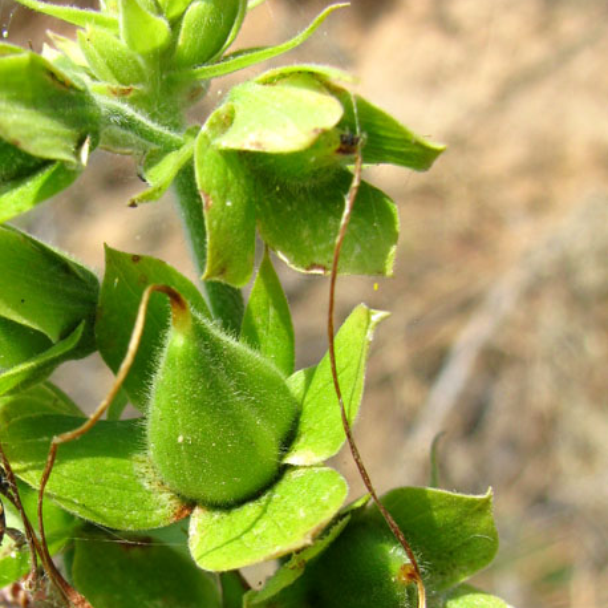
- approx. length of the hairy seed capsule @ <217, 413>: 1.4 centimeters
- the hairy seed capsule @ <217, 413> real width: 1.0 centimeters
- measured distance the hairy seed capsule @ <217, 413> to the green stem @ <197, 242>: 1.7 centimeters
